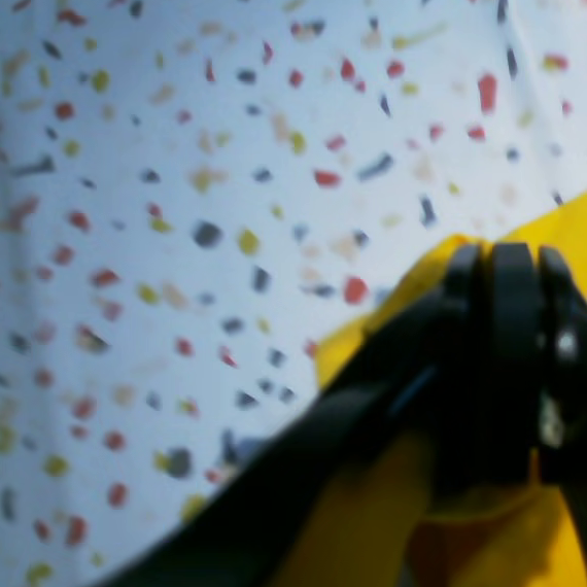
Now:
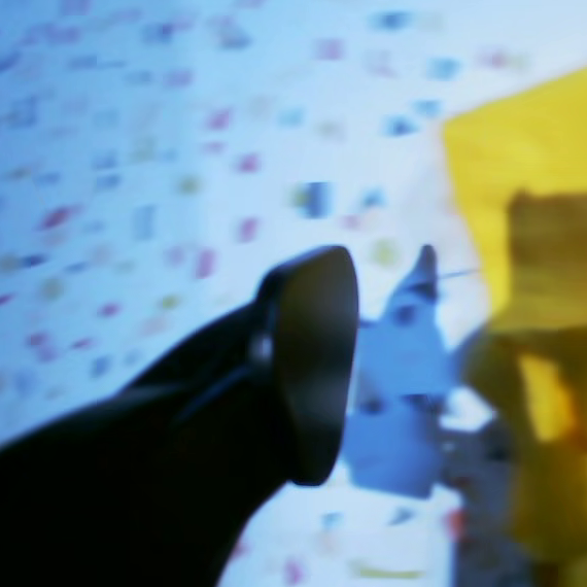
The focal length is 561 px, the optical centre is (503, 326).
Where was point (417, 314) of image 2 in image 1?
hidden
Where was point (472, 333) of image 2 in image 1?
hidden
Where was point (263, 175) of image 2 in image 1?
[128, 452]
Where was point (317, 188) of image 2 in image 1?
[179, 457]
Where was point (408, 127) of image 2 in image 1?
[249, 403]
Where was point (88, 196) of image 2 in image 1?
out of view
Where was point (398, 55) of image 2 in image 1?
[233, 352]
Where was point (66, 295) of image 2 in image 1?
out of view
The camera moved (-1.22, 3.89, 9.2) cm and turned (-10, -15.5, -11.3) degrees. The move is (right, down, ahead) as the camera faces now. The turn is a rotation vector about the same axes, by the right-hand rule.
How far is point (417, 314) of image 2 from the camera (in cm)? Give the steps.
In image 1: hidden, so can't triangulate
Estimated depth ≈ 18.4 cm
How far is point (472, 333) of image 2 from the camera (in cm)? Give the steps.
In image 1: hidden, so can't triangulate
Estimated depth ≈ 17.7 cm
